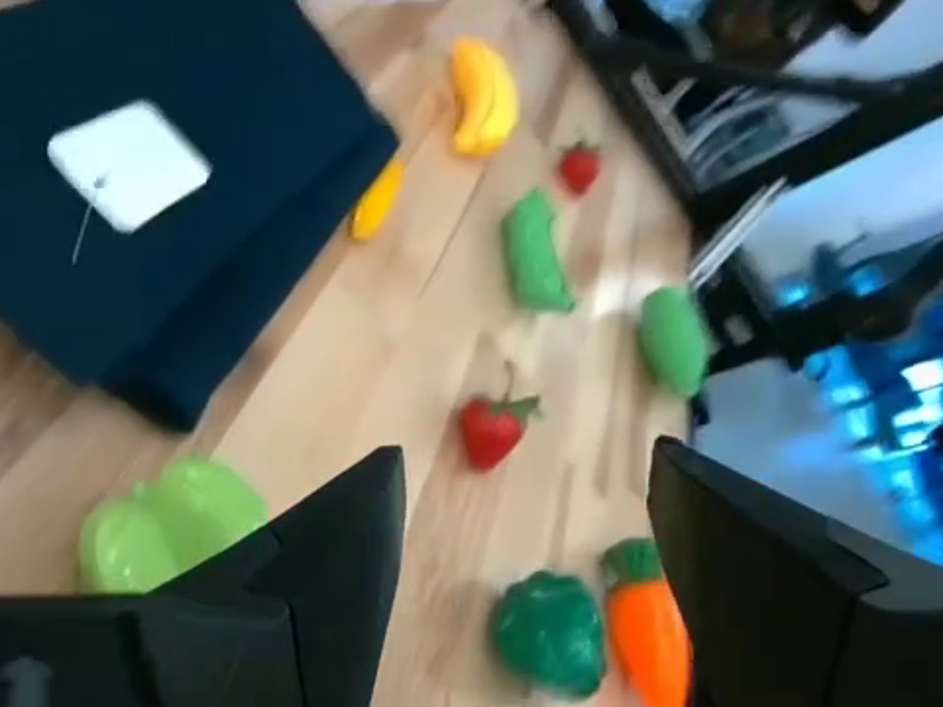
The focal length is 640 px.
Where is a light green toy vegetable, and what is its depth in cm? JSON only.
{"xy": [539, 277], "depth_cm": 38.2}
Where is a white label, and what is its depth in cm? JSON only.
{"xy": [124, 156], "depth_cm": 21.6}
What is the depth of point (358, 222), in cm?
30.4
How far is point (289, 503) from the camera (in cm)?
23.2
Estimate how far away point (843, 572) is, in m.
0.062
